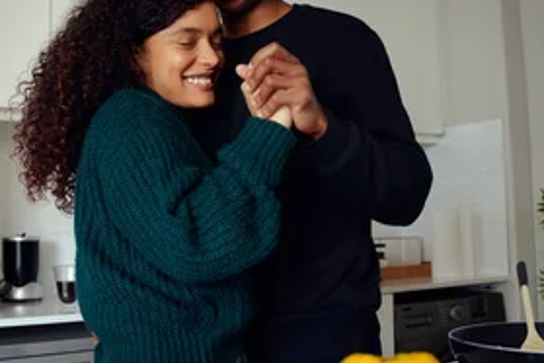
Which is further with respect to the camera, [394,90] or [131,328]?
[394,90]

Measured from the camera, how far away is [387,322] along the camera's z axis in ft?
9.75

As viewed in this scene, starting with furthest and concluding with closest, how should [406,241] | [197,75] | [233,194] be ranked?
1. [406,241]
2. [197,75]
3. [233,194]

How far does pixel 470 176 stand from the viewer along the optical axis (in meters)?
3.70

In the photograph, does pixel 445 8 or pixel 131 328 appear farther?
pixel 445 8

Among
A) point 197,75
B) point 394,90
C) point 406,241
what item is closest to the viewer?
point 197,75

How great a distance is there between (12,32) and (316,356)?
5.62ft

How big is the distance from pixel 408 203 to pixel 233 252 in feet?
1.38

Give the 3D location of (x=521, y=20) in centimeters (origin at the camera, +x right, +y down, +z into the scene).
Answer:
(114, -74, 378)

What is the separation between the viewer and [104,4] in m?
1.12

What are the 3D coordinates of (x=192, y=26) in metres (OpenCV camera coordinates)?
(-0.11, -0.21, 1.10)

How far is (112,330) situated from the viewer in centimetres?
96

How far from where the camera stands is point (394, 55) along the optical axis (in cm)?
357

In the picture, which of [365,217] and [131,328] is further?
[365,217]

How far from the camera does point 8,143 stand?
2.76 m

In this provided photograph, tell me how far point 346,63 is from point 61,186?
0.49 meters

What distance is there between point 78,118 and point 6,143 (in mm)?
1787

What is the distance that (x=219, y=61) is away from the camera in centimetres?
110

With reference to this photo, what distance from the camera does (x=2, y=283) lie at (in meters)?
2.58

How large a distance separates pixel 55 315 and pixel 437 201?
2.14m

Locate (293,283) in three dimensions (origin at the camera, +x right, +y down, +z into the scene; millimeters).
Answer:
(31, 151, 1212)

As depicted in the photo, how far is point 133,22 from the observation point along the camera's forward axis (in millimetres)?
1105

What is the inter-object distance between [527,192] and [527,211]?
89mm
